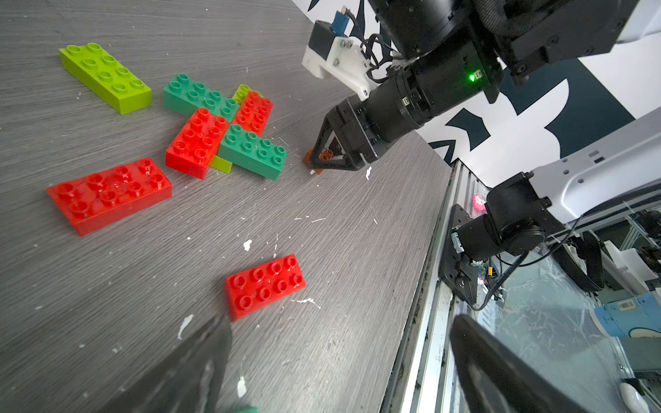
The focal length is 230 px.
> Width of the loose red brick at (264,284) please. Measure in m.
0.031 m
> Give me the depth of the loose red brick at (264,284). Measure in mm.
Depth: 199 mm.
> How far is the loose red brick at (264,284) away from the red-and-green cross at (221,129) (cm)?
Roughly 15.2 cm.
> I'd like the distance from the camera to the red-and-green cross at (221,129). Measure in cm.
Roughly 23.7 cm from the viewpoint.
